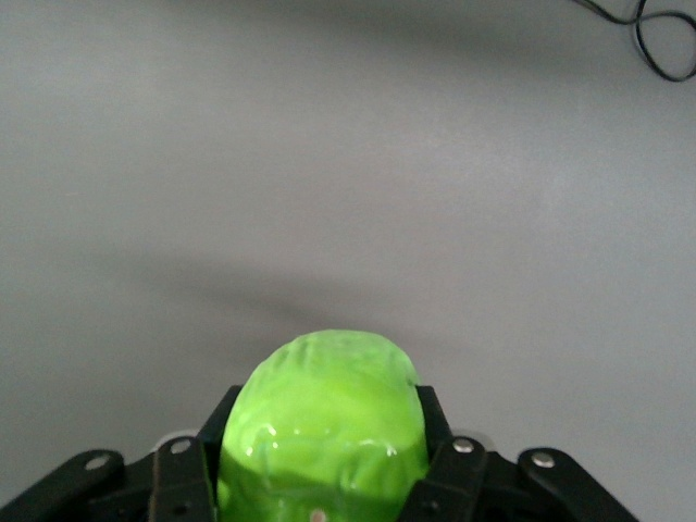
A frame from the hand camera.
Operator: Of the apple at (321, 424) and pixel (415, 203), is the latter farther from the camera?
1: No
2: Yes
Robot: 2
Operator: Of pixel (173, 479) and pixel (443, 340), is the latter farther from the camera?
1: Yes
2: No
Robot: 1
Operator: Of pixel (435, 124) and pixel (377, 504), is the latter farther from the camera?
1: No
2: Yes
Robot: 1
